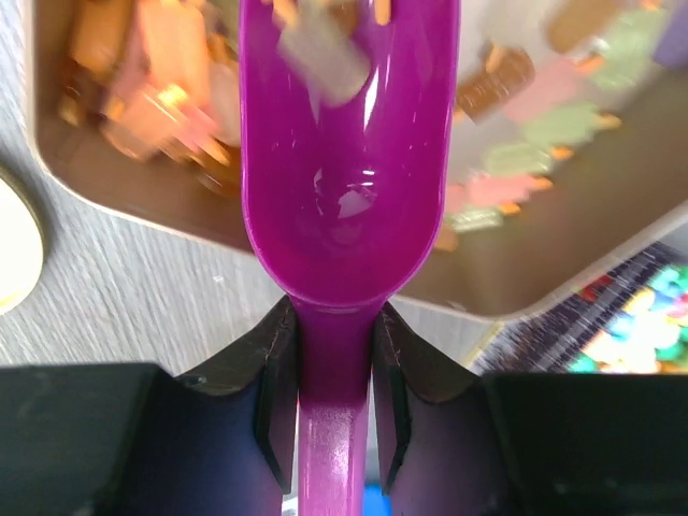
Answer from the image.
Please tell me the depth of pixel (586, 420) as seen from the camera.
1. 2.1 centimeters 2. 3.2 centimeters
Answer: 2.
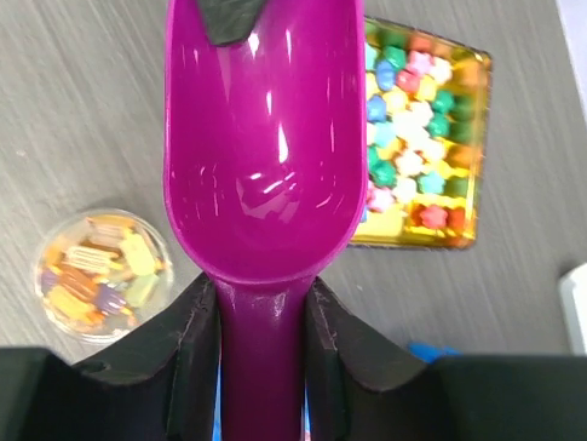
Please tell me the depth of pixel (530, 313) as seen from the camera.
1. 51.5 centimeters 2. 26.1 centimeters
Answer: 1.
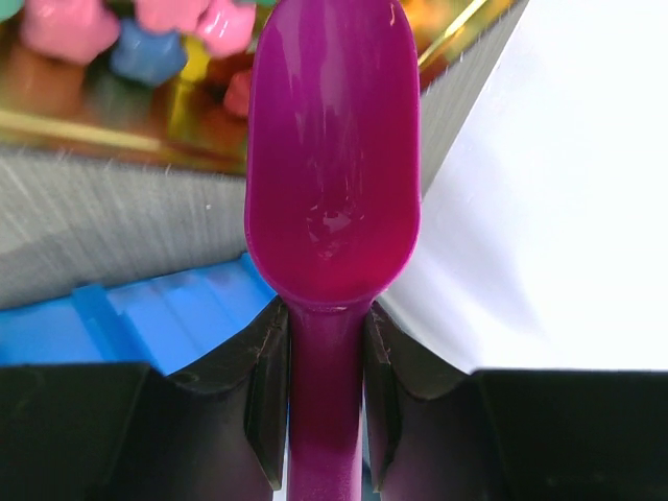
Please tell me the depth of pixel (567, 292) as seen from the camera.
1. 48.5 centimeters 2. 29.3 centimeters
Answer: 1.
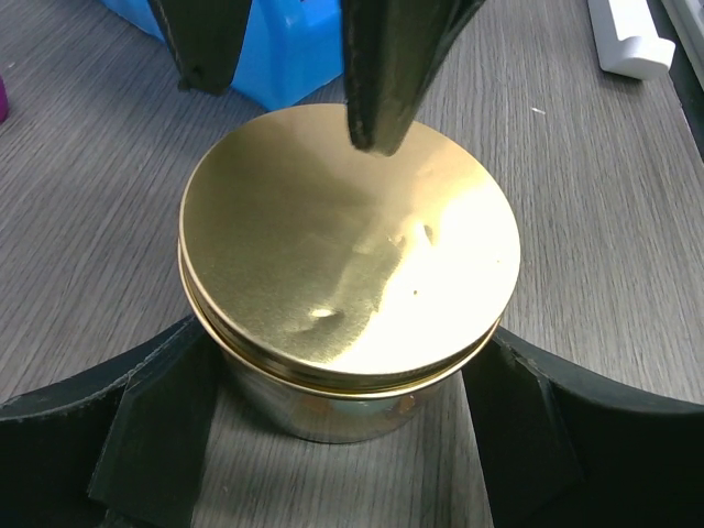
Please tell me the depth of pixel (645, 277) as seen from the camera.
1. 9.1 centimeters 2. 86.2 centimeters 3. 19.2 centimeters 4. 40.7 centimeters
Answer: 3.
